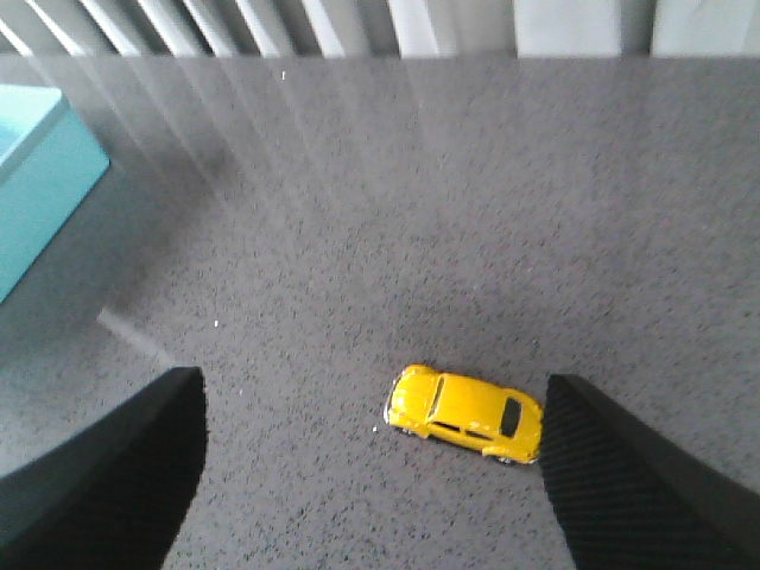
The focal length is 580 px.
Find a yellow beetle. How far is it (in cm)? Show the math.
Pixel: (481, 416)
Edges: (457, 445), (477, 379)
Apparent size = sqrt((477 - 457)^2 + (445 - 379)^2) = 69 px
Physical size ≈ 4.6 cm
Distance = focal length * physical size / apparent size = 580 * 4.6 / 69 = 38.7 cm
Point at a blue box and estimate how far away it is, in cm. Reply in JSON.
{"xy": [54, 159], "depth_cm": 65.9}
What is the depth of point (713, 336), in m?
0.411
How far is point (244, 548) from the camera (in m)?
0.407
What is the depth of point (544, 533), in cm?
37.0
